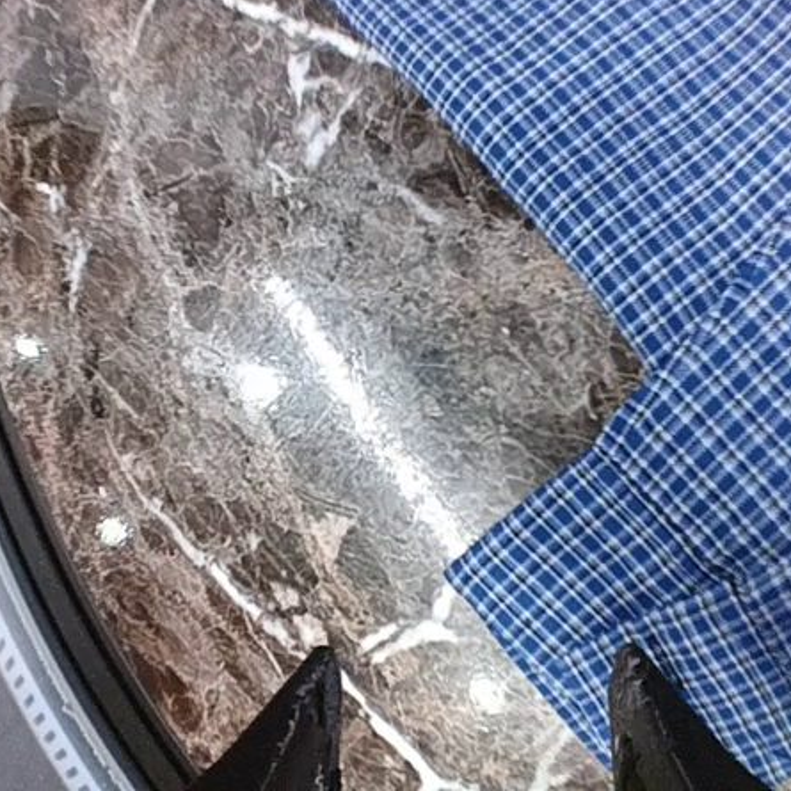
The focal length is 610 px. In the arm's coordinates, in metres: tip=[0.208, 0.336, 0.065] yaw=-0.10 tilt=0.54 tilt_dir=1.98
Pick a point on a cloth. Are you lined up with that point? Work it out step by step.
Cloth: pixel (784, 143)
Spot straight below the gripper: (536, 582)
Offset right in the picture ≈ 0.062 m
Offset up in the picture ≈ 0.105 m
Picture right, in the arm's axes = (cos(yaw), sin(yaw)) = (cos(-0.10), sin(-0.10)) = (0.995, -0.100)
Picture up, in the arm's axes = (-sin(yaw), cos(yaw)) = (0.100, 0.995)
Move = offset right · picture right + offset up · picture up = 0.062 · (0.995, -0.100) + 0.105 · (0.100, 0.995) = (0.072, 0.098) m
Target = tip + move = (0.208, 0.336) + (0.072, 0.098) = (0.280, 0.434) m
Length of the move = √(0.072² + 0.098²) = 0.122 m
Lined up (within 0.02 m)? 0.122 ≥ 0.02, so no
